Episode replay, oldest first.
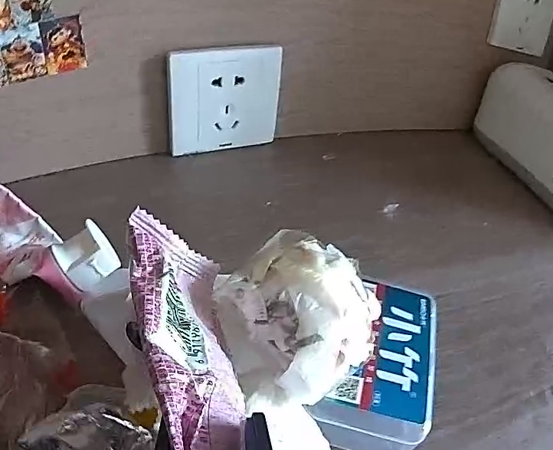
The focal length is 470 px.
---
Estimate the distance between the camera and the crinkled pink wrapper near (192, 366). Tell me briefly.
Roughly 122 millimeters from the viewpoint.
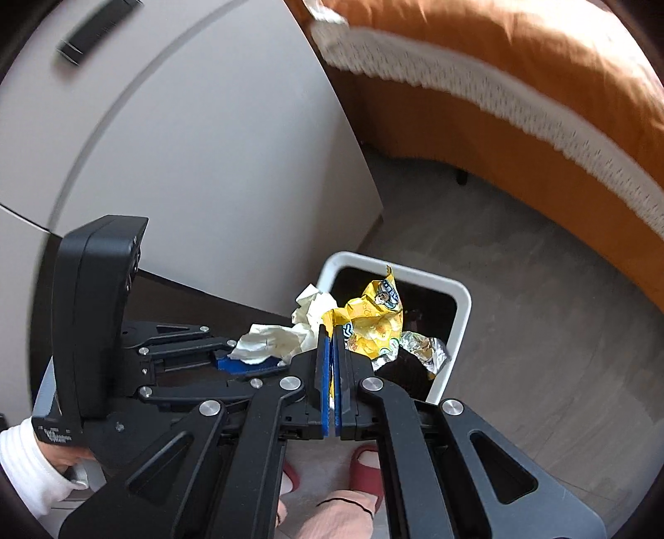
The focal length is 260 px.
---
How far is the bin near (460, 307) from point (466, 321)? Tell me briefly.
About 19 millimeters, straight-line.
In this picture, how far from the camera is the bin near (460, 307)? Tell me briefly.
284 millimeters or so.
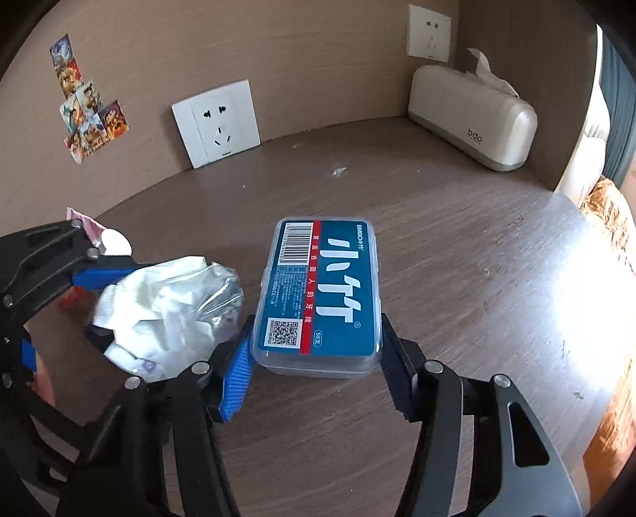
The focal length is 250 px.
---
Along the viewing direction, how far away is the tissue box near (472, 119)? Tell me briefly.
Approximately 200 millimeters.
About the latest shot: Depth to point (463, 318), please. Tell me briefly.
Its depth is about 124 millimeters.
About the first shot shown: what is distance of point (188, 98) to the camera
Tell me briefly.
That's 330 millimeters.
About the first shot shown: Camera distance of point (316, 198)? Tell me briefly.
About 332 millimeters from the camera.
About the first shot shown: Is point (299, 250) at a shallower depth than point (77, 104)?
Yep.
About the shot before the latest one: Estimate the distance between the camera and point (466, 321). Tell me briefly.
276 millimeters.
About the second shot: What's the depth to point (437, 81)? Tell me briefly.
Point (437, 81) sits about 276 millimeters away.
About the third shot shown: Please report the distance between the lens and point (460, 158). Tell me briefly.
That's 232 millimeters.
